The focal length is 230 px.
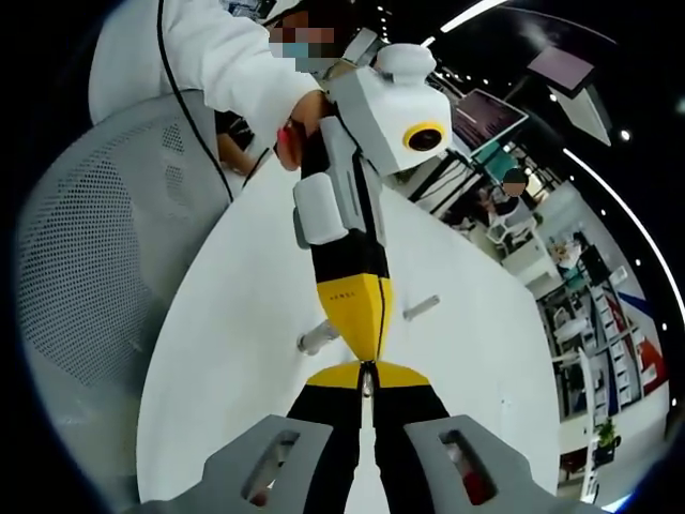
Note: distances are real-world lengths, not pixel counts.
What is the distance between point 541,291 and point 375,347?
400.2 centimetres

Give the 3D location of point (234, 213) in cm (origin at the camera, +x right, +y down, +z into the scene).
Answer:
(-16.6, -6.7, 27.6)

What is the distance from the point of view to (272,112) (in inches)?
5.31

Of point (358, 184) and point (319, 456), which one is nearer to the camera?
point (319, 456)

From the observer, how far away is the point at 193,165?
0.192 m

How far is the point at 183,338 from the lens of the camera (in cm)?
16.4

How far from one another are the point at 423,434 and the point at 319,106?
16.8cm

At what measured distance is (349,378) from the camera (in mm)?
90

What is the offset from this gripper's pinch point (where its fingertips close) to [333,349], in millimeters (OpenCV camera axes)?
(-30, 38, 122)

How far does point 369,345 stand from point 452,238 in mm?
563

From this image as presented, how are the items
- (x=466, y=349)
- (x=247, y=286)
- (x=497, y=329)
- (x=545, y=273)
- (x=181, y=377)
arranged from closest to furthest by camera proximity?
(x=181, y=377)
(x=247, y=286)
(x=466, y=349)
(x=497, y=329)
(x=545, y=273)

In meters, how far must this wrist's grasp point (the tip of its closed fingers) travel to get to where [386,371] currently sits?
0.031

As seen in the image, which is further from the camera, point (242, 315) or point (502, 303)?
point (502, 303)

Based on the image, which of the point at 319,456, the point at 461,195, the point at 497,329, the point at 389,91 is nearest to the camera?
the point at 319,456

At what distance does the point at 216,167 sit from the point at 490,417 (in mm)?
608

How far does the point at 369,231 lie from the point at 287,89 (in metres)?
0.124

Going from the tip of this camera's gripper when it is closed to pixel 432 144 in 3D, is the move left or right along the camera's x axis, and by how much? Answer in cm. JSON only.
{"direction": "right", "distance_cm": 4.6}

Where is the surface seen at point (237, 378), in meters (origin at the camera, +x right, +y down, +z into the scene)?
(-0.113, 0.110, 0.175)

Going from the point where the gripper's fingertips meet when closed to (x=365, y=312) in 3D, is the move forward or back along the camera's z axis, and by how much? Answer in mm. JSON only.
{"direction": "back", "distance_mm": 21}

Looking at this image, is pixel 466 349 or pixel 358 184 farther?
pixel 466 349

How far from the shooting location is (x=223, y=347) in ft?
0.605

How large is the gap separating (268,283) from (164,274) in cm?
13.0

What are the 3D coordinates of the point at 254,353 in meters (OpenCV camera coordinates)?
(-0.102, 0.091, 0.198)

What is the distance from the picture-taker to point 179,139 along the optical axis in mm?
156

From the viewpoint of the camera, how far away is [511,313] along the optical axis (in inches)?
22.61

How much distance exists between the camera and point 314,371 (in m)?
0.221

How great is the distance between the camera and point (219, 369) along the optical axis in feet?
0.559
